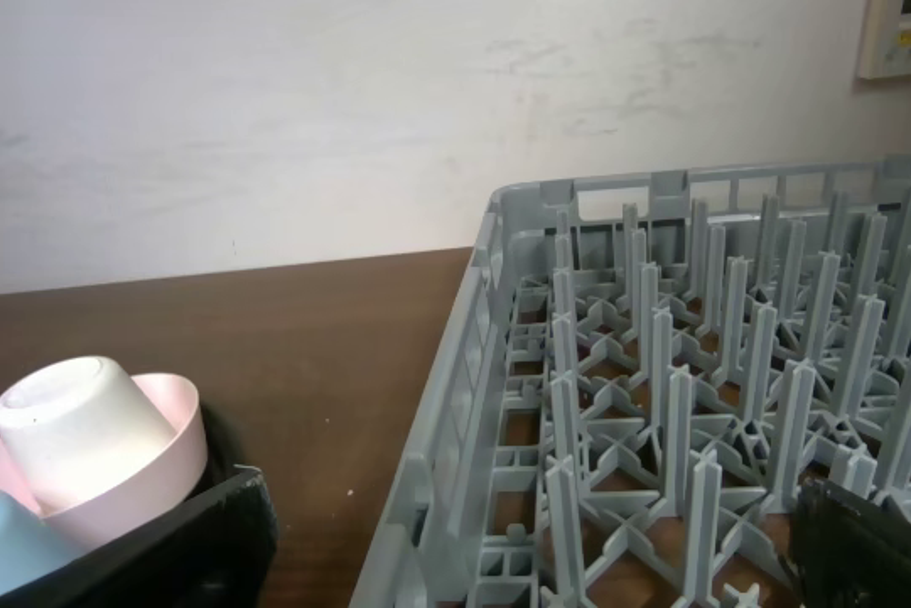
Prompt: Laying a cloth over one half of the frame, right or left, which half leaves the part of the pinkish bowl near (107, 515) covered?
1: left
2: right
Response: 1

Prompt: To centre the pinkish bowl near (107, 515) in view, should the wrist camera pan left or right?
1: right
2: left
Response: 2

